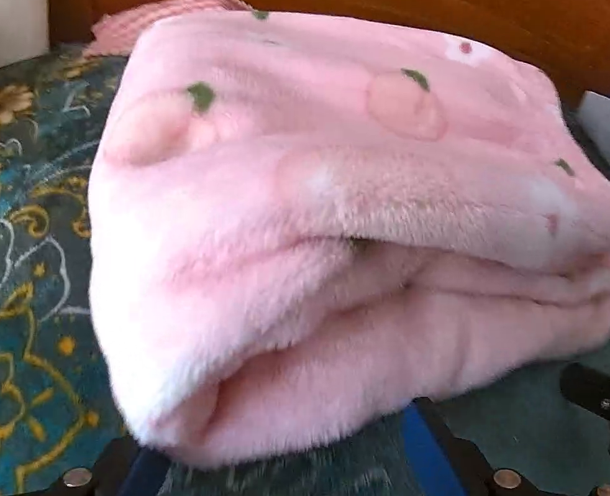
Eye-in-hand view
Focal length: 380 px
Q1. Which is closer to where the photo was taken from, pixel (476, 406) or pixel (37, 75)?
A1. pixel (476, 406)

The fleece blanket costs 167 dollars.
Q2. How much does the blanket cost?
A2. 167 dollars

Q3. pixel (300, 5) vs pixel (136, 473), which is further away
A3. pixel (300, 5)

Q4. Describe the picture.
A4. A fluffy pink fabric with a fruit pattern lies folded on a dark green patterned cloth, with parts of a gripper at the bottom edge.

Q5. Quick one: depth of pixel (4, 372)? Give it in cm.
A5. 9.4 cm

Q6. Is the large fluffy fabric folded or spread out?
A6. Folded up

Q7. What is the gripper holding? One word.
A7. Nothing

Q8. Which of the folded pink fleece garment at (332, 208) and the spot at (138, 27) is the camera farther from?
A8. the spot at (138, 27)

